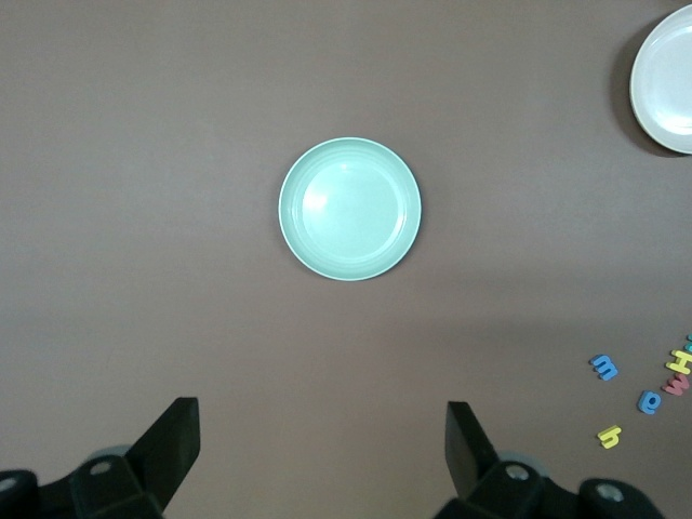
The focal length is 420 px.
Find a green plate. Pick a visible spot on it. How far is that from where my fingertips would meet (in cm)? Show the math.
Where the fingertips would meet: pixel (323, 422), depth ≈ 16.4 cm
Green plate: pixel (349, 199), depth ≈ 60.6 cm
Forward = object depth - fingertip depth = 60.6 - 16.4 = 44.2 cm
Right of the fingertips ≈ 1.1 cm
Down from the fingertips ≈ -15.5 cm
Total distance = √(forward² + right² + down²) = √(44.2² + 1.1² + (-15.5)²) = 46.9 cm
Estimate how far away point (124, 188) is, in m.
0.611
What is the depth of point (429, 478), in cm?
65.0
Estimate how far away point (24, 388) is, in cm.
63.9
